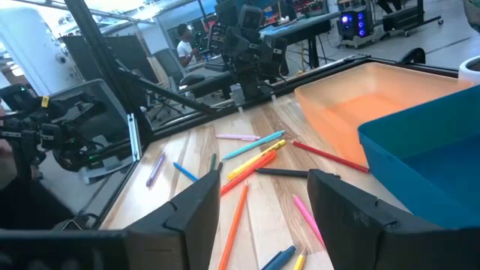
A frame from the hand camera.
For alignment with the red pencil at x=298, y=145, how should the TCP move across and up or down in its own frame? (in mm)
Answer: 96 right and 121 down
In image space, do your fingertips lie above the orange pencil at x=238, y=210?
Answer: Yes
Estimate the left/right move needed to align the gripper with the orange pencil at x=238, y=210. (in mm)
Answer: 15 left
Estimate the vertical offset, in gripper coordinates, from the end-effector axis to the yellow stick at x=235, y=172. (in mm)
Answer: 160 down
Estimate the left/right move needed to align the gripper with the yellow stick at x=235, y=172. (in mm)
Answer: 21 left
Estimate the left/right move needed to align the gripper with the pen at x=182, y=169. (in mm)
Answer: 138 left
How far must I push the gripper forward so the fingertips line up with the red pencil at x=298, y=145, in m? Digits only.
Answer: 0.329
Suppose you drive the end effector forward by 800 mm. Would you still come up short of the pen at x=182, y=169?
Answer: No
